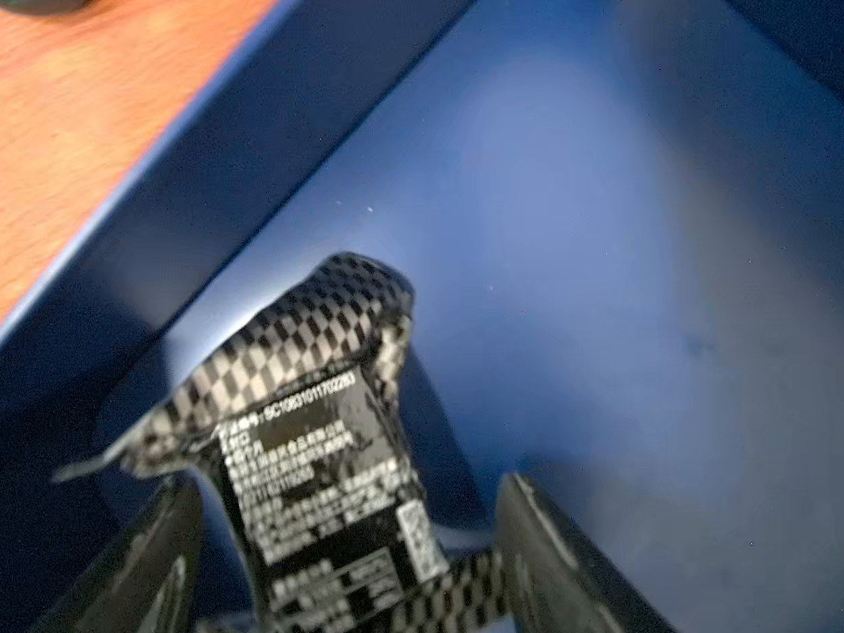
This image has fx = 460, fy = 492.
Q: Compute the up-down displacement of the blue tray at (720, 322) from the gripper's pointing axis in the gripper's own frame. Answer in metres. Return JSON. Count up as positive.
A: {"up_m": 0.033}
Q: how far do the fingers have to go forward to get to the blue tray at (720, 322)
Answer in metres. Return JSON.
A: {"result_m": 0.017}
Q: Looking at the gripper, is the blue tray at (720, 322) off to its left or its right? Return JSON.
A: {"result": "right"}
